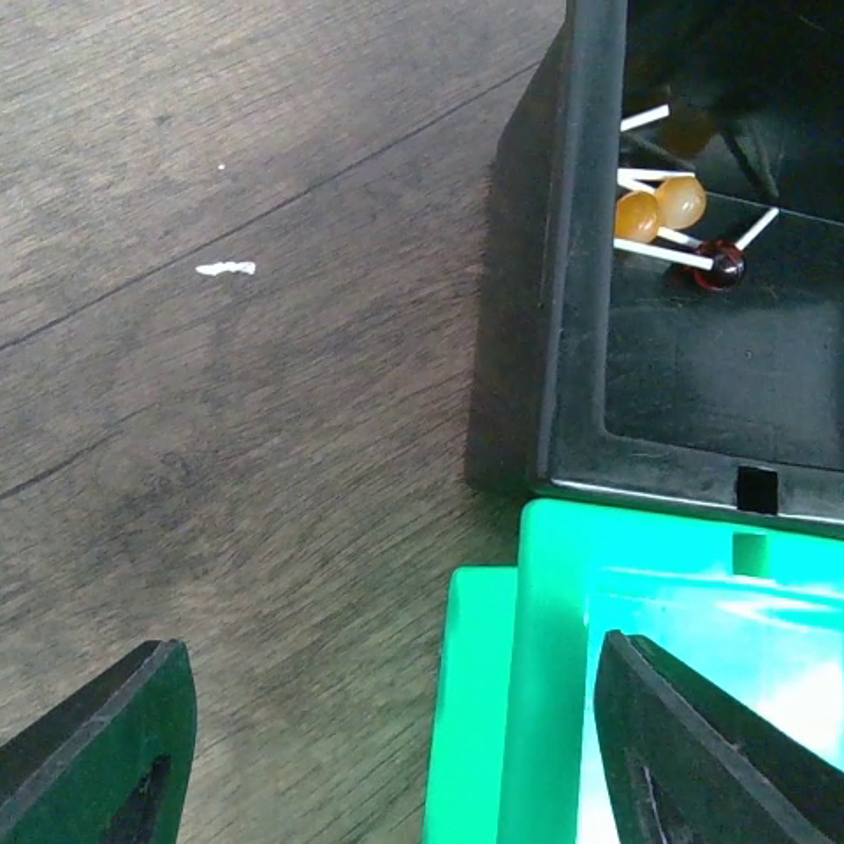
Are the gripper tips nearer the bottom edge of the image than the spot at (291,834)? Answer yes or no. No.
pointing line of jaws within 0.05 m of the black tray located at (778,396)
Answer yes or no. no
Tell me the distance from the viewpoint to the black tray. I'd say 0.199 m.
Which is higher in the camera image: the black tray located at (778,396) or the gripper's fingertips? In the camera image, the black tray located at (778,396) appears higher than the gripper's fingertips.
